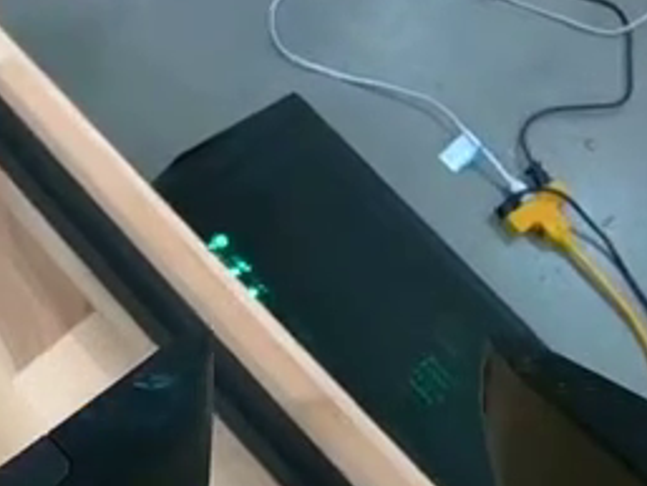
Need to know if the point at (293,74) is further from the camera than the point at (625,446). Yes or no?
yes
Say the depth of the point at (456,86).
1.35 m
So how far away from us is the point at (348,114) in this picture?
1.32 m
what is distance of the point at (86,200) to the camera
0.34 m
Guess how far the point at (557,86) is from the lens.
1.36 m
